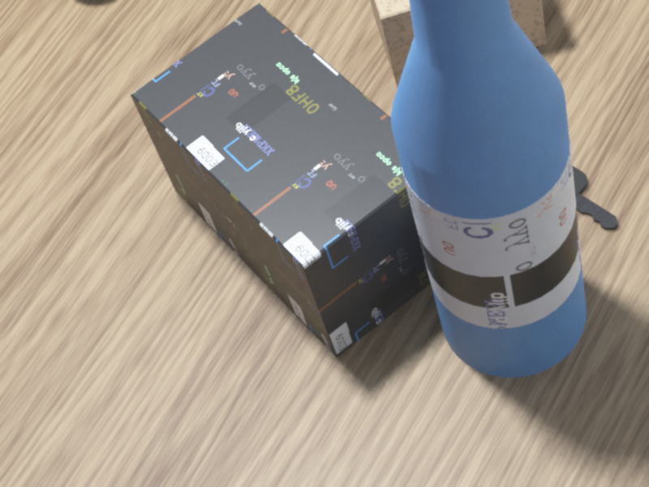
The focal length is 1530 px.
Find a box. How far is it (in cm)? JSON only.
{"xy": [290, 174], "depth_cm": 60.8}
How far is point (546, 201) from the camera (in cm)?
53.1
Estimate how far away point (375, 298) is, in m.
0.631
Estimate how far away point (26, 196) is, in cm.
72.2
